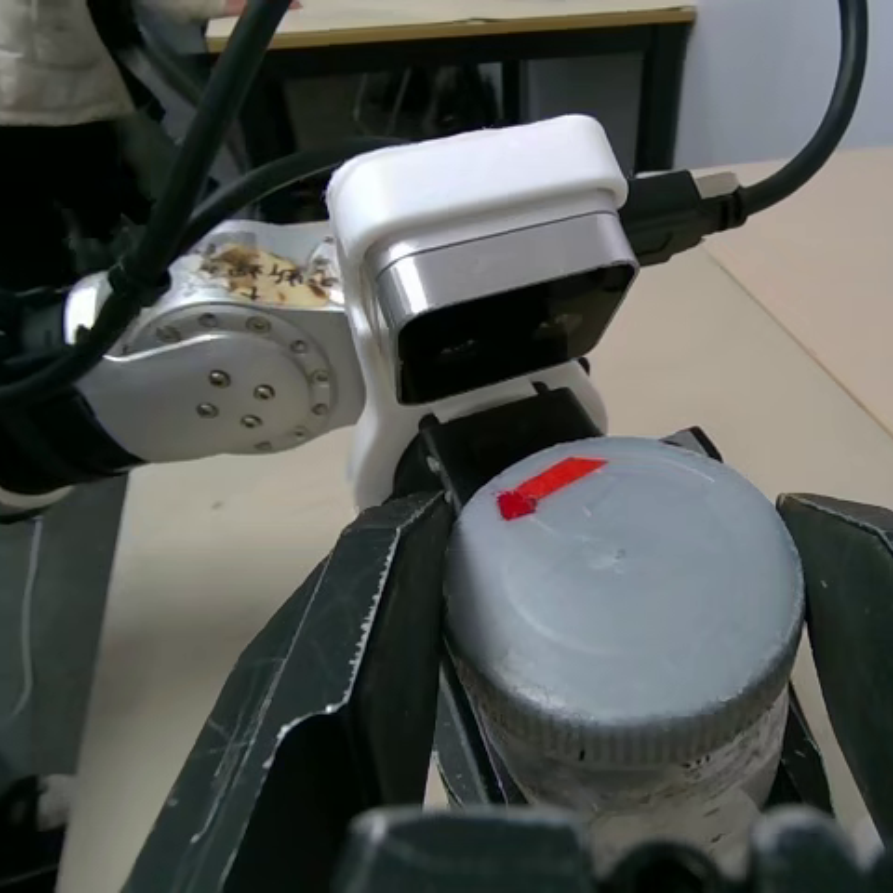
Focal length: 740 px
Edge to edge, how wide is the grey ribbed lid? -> Best guess: 4.2 centimetres.
